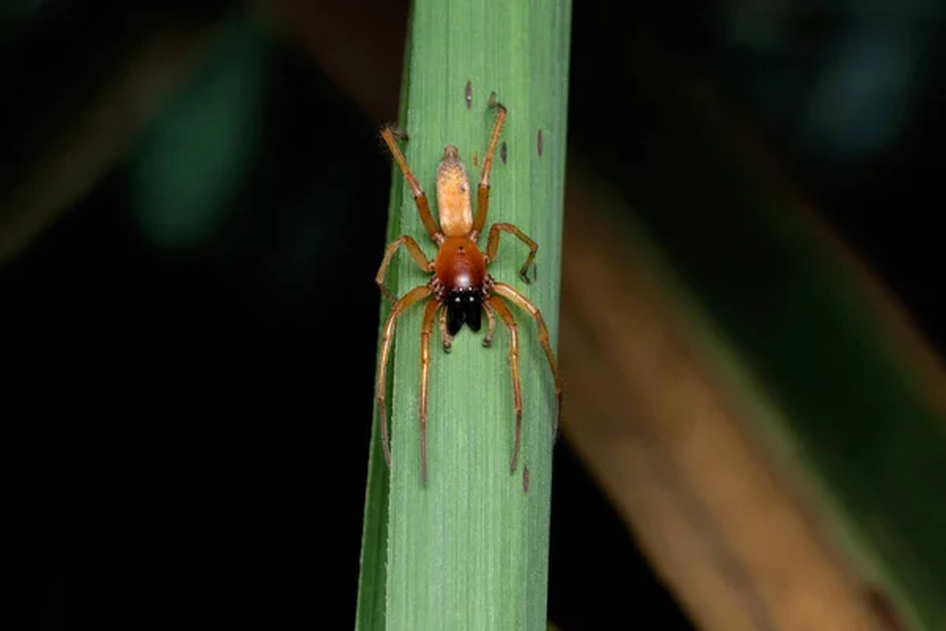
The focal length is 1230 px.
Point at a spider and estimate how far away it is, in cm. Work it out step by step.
Location: (458, 278)
Endpoints: (426, 480), (492, 95)
Size in pixels = sqrt((492 - 426)**2 + (480 - 95)**2) = 391 px
Physical size ~ 2.0 cm
Distance from the camera = focal length * physical size / size in pixels = 1230 * 2.0 / 391 = 6.3 cm
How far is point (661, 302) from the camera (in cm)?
6.4
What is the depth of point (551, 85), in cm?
5.8
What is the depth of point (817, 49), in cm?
7.5
